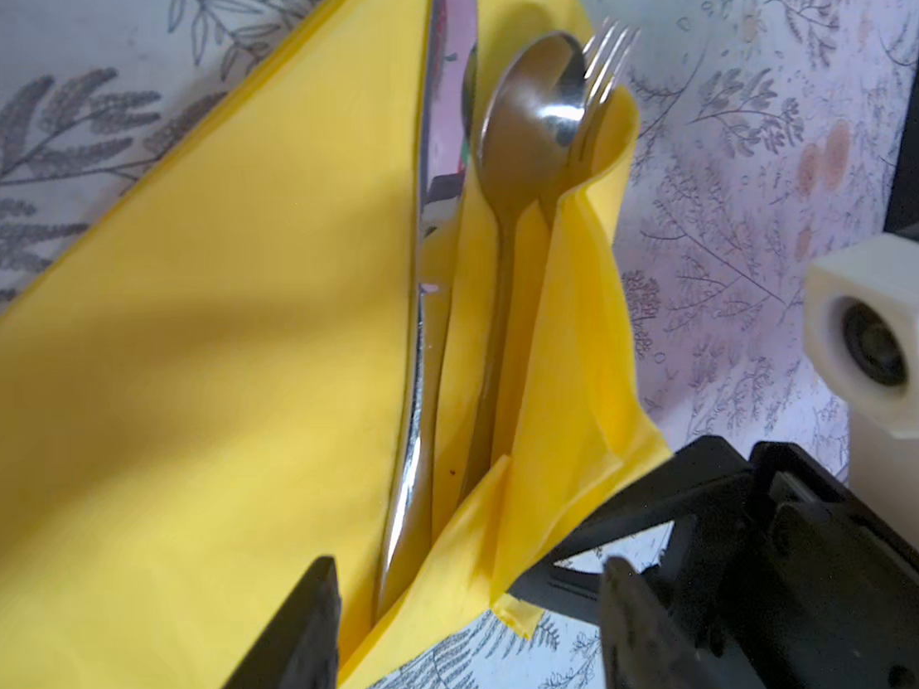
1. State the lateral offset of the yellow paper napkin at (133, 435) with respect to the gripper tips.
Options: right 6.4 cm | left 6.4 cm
left 6.4 cm
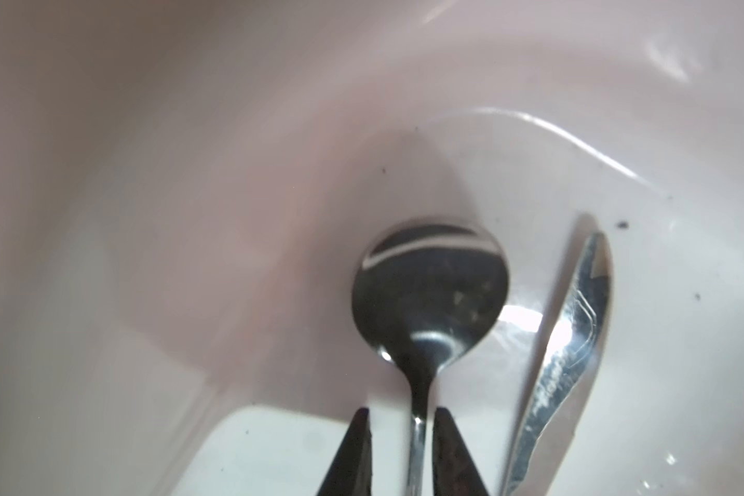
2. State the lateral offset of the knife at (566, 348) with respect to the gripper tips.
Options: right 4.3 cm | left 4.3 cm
right 4.3 cm
